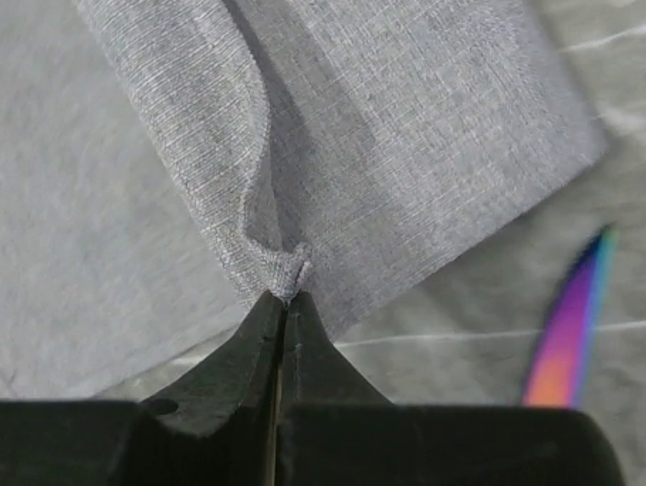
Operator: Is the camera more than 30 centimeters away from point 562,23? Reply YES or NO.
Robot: NO
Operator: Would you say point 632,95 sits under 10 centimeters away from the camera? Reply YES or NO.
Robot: NO
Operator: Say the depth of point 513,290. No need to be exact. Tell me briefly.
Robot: Roughly 22 centimeters from the viewpoint.
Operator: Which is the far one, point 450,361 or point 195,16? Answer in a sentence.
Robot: Point 450,361 sits farther back.
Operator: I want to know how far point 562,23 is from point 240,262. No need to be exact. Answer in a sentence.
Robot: It's about 14 centimeters.
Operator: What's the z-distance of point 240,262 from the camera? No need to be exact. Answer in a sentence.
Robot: Point 240,262 sits about 19 centimeters away.
